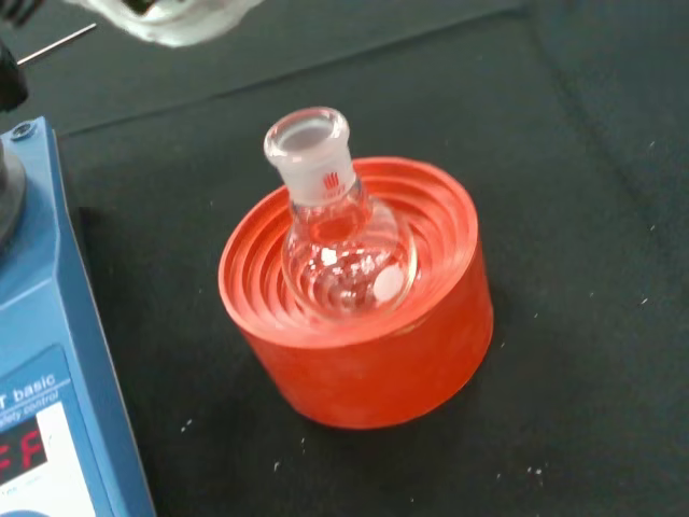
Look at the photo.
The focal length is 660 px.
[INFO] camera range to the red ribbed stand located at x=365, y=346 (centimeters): 20.0
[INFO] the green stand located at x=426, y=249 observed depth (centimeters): not in the image
